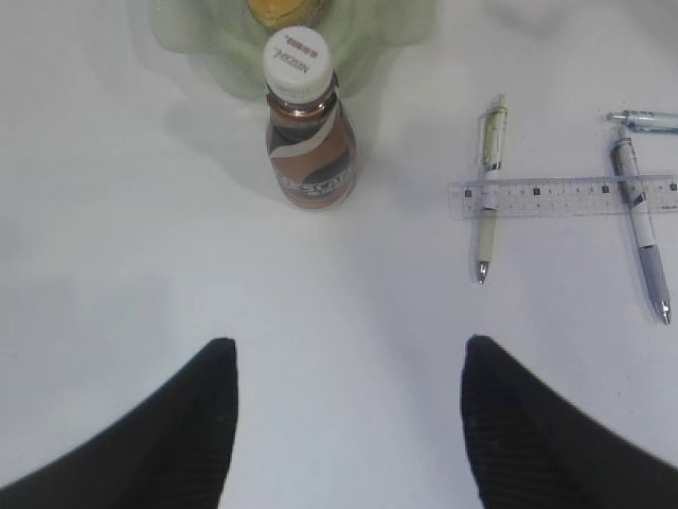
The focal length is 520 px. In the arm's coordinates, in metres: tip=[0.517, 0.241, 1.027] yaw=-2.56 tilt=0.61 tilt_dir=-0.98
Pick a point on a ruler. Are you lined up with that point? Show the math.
Ruler: at (587, 195)
Going straight down, the gripper lands at: (345, 371)
Gap right in the image ≈ 0.179 m
Gap up in the image ≈ 0.129 m
Image right, in the arm's axes = (cos(yaw), sin(yaw)) = (cos(-2.56), sin(-2.56)) = (-0.836, -0.549)
Image up, in the arm's axes = (-sin(yaw), cos(yaw)) = (0.549, -0.836)
Move = gap right * image right + gap up * image up = 0.179 * (-0.836, -0.549) + 0.129 * (0.549, -0.836) = (-0.079, -0.206) m
Goal = tip + move = (0.517, 0.241) + (-0.079, -0.206) = (0.438, 0.035) m
Length of the move = sqrt((-0.079)^2 + (-0.206)^2) = 0.221 m
Lined up (within 0.02 m)? 0.221 >= 0.02, so no
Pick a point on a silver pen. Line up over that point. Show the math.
Silver pen: at (625, 159)
Going straight down, the gripper lands at: (345, 371)
Gap right in the image ≈ 0.208 m
Gap up in the image ≈ 0.156 m
Image right, in the arm's axes = (cos(yaw), sin(yaw)) = (cos(-2.56), sin(-2.56)) = (-0.836, -0.549)
Image up, in the arm's axes = (-sin(yaw), cos(yaw)) = (0.549, -0.836)
Move = gap right * image right + gap up * image up = 0.208 * (-0.836, -0.549) + 0.156 * (0.549, -0.836) = (-0.088, -0.245) m
Goal = tip + move = (0.517, 0.241) + (-0.088, -0.245) = (0.429, -0.004) m
Length of the move = sqrt((-0.088)^2 + (-0.245)^2) = 0.260 m
Already lined up (within 0.02 m)? 0.260 >= 0.02, so no
